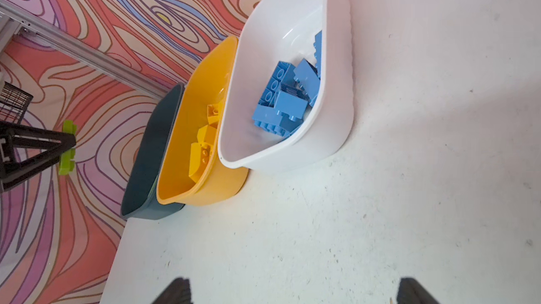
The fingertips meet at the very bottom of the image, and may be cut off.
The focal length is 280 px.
Q: How far forward must the end effector still travel before its fingertips draw even with the yellow tub at pixel (x=221, y=182)? No need to be exact. Answer in a sentence.
A: That'd be 9 in.
Q: Required end-effector translation to the white tub at pixel (x=307, y=6)? No need to be exact. Answer in a sentence.
A: The move is 1 in right, 2 in up and 15 in forward.
Q: If you want to line up with the yellow tub at pixel (x=221, y=182), is it a left or a right move? Answer in a sentence.
A: I'd say left.
